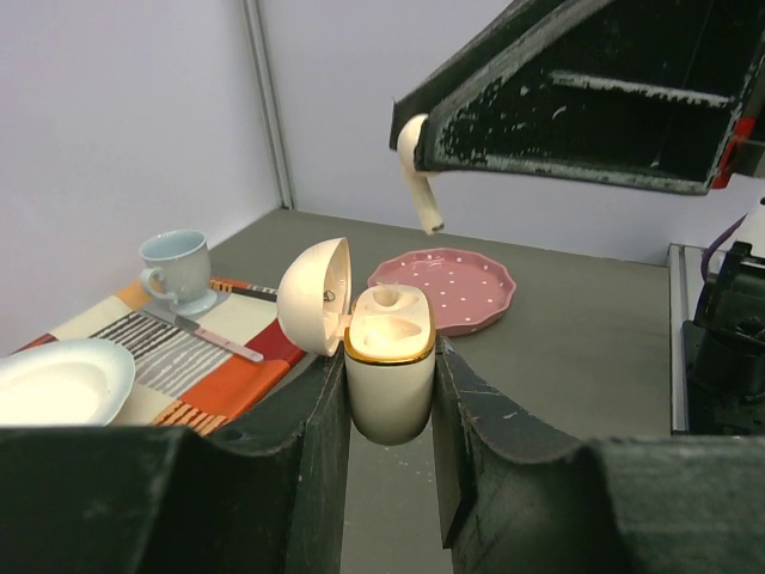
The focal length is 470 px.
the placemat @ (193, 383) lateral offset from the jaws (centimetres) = left by 22.1
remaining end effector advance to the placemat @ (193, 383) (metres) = 0.169
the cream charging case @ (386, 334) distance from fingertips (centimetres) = 3.3
